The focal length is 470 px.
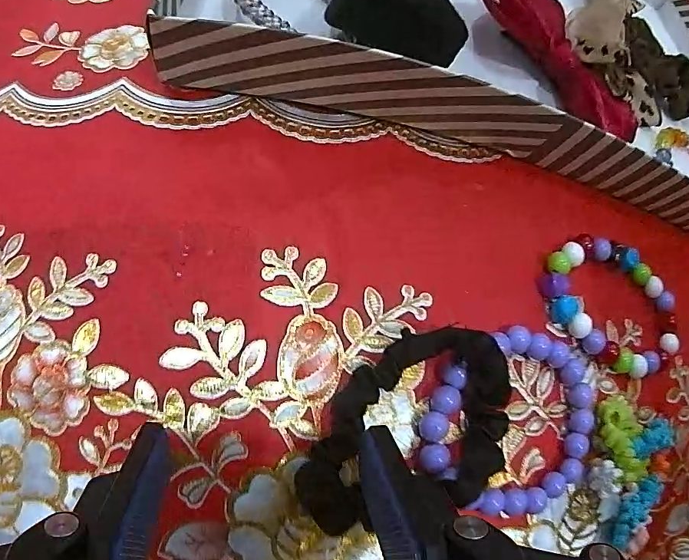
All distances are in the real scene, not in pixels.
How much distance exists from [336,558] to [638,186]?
0.189m

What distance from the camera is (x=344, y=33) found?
151mm

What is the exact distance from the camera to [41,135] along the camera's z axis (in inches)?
5.73

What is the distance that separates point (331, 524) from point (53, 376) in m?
0.096

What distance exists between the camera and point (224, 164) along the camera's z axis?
15.7 cm

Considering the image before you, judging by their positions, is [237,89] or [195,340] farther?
[237,89]

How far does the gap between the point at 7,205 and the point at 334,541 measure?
0.524ft

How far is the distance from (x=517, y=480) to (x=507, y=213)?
0.319ft

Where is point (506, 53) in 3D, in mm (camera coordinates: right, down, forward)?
(82, -110, 203)

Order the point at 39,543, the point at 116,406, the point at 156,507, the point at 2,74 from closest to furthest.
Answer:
the point at 39,543 < the point at 156,507 < the point at 116,406 < the point at 2,74

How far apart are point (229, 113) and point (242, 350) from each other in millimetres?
87

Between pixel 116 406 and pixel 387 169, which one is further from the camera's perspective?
pixel 387 169

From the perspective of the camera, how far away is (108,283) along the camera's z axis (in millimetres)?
136

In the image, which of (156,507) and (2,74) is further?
(2,74)

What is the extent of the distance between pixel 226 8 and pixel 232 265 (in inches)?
4.65

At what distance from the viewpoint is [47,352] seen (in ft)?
0.412

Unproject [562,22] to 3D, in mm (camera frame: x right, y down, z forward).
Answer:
(118, -133, 201)

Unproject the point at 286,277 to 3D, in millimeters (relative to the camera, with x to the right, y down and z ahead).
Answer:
(-18, -1, 149)

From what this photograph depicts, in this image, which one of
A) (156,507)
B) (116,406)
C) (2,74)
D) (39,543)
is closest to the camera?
(39,543)

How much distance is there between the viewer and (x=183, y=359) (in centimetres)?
13.5

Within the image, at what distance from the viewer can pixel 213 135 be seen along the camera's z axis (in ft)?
0.522

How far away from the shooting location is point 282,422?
13.6 cm

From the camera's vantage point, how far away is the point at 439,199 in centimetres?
17.0
